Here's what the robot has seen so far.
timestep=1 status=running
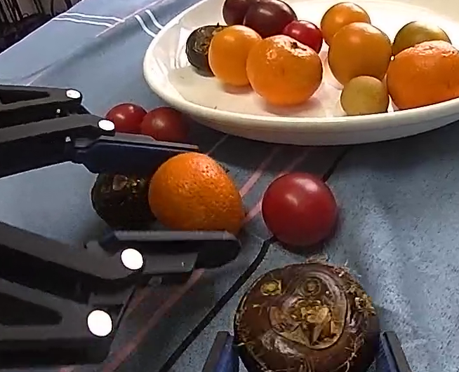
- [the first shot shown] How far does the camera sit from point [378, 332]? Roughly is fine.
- 108mm.
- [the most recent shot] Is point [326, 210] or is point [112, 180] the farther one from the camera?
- Point [112, 180].
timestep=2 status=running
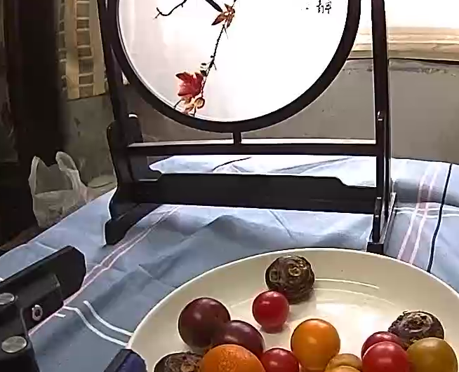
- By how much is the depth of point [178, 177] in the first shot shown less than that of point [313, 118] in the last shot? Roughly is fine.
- 1014mm.
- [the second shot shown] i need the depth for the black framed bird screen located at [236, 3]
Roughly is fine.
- 452mm.
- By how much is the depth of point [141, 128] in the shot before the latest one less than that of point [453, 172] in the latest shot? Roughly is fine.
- 334mm.
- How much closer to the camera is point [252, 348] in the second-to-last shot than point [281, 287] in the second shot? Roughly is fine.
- 250mm.
